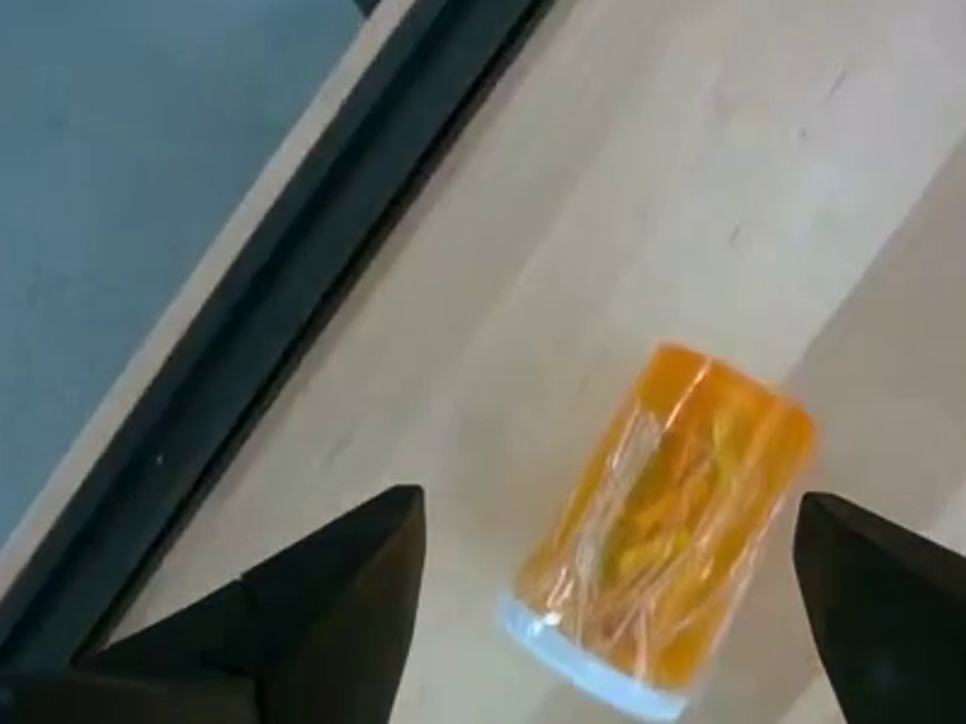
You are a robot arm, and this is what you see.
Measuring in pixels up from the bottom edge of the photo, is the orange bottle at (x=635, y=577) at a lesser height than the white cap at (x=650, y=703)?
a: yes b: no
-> b
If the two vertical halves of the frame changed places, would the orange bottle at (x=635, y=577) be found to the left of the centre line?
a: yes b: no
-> a
